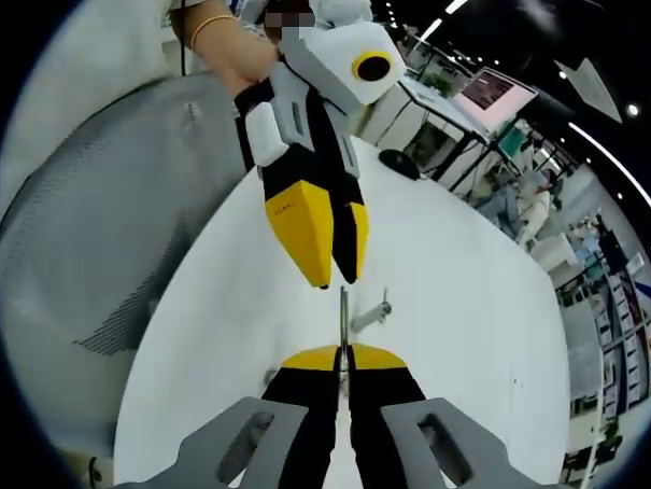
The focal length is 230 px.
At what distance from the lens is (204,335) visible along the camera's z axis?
0.18m

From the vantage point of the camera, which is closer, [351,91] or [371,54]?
[371,54]

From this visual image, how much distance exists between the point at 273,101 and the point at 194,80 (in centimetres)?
19.5

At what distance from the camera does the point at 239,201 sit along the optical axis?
28.4 cm

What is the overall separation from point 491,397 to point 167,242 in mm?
539

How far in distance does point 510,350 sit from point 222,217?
56.2 centimetres

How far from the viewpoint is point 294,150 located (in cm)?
9.9

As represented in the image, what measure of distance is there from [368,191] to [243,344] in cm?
32.0

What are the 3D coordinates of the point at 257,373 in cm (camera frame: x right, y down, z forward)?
(-6.5, 11.9, 18.2)

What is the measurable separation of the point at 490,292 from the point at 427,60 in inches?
193.16

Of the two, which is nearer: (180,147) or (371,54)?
(371,54)

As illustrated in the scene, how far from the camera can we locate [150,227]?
8.24 inches

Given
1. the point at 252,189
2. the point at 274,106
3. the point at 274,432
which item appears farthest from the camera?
the point at 252,189

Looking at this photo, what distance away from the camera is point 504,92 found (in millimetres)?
413

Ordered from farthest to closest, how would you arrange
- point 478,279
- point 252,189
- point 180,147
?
1. point 478,279
2. point 252,189
3. point 180,147

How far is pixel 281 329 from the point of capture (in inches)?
8.50

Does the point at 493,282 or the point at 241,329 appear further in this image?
the point at 493,282

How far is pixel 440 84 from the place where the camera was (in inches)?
90.27

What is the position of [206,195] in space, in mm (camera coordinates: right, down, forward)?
(-164, -66, 277)

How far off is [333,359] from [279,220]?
0.222 feet

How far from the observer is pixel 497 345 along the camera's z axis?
30.6cm

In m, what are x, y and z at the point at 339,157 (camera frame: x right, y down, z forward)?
(0.009, -0.056, 0.140)

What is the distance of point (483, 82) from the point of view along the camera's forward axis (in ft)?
1.64
